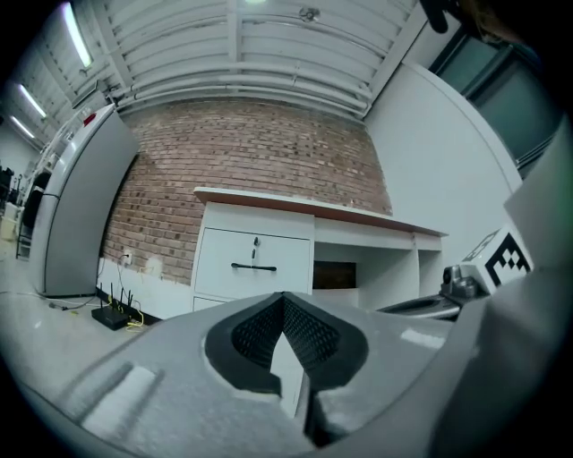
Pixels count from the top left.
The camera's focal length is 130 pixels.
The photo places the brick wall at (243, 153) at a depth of 107.3 centimetres.
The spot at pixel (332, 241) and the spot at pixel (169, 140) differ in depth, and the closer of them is the spot at pixel (332, 241).
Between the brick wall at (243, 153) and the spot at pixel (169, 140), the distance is 85.2 centimetres.
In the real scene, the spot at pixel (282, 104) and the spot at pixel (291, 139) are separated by 73.9 centimetres, point to point.
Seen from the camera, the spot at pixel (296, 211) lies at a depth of 39.4 centimetres.
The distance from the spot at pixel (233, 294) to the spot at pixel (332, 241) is 32.6 centimetres.
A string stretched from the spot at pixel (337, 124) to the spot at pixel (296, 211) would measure 175.5 centimetres.
